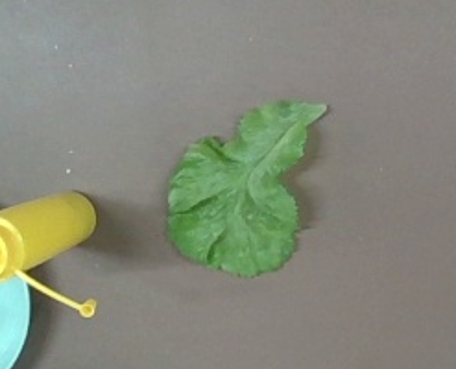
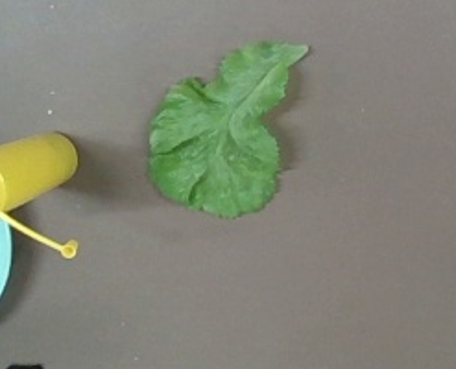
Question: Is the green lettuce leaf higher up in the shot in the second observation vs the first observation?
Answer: Yes

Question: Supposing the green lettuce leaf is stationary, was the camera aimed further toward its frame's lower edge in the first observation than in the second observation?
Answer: No

